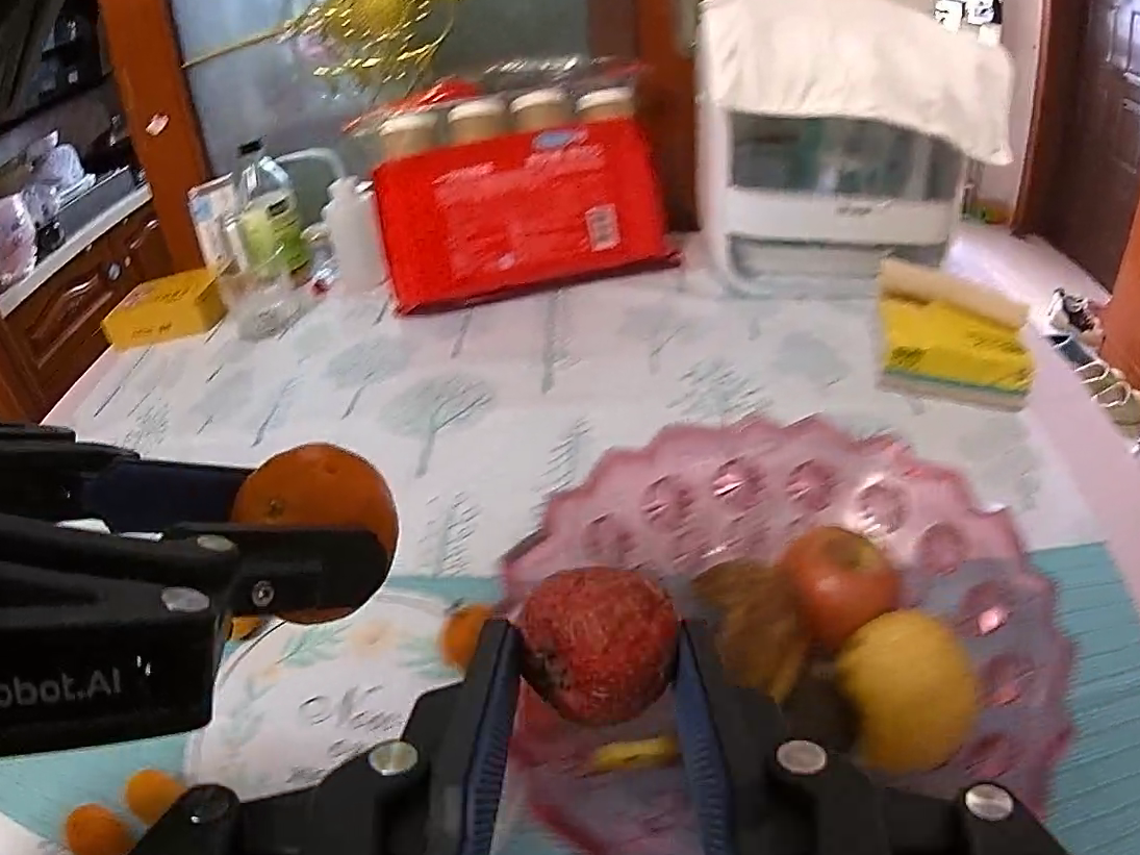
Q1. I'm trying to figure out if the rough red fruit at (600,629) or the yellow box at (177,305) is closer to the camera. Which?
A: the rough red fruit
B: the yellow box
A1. A

